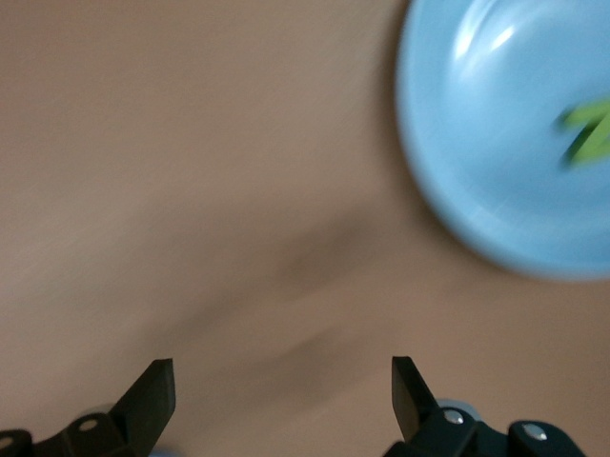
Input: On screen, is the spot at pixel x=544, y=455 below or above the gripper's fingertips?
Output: The spot at pixel x=544, y=455 appears below the gripper's fingertips in the image.
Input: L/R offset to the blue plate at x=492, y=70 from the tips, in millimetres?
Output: It comes to 107mm to the right.
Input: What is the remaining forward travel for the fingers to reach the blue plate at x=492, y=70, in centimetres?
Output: Still 4.1cm.
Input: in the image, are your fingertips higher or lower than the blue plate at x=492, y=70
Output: The fingertips are lower in the image.
